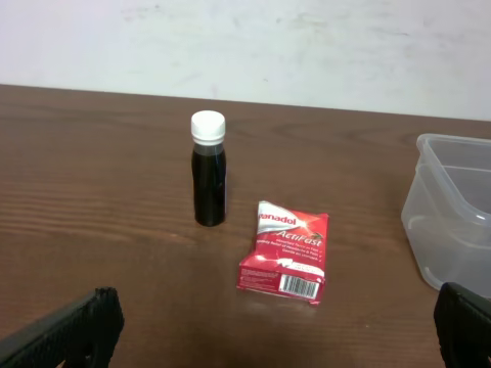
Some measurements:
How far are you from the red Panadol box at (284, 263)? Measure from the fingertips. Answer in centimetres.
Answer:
approx 17.5 cm
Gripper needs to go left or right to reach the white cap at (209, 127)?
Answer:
The white cap at (209, 127)? left.
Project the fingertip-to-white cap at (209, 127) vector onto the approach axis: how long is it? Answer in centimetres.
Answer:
20.8 cm or so.
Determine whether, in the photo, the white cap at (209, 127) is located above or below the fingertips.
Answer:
In the photo, the white cap at (209, 127) is above the fingertips.
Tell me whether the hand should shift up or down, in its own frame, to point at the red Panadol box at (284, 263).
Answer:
The gripper should go down.
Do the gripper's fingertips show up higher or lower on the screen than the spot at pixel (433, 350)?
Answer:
The gripper's fingertips are higher in the image.
